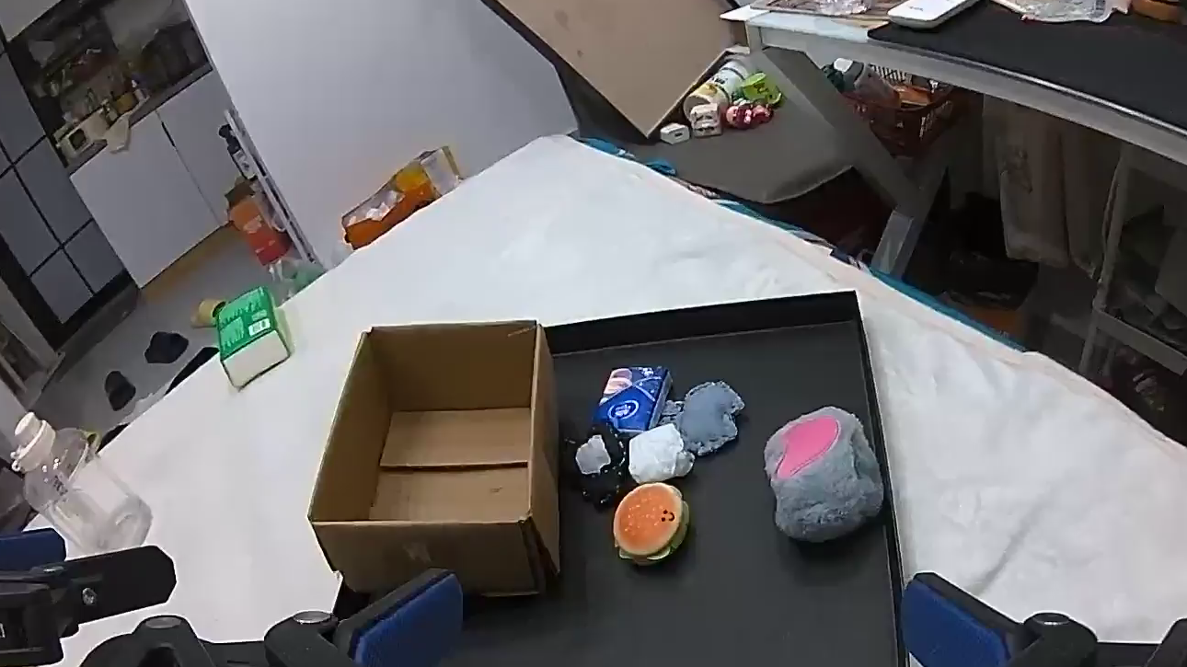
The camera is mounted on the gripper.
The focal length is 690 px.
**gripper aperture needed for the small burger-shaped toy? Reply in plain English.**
4.8 centimeters or so.

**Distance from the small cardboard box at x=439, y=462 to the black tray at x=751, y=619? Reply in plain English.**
Approximately 26.6 centimeters.

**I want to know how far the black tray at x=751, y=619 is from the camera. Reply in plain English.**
It's roughly 39.7 centimeters from the lens.

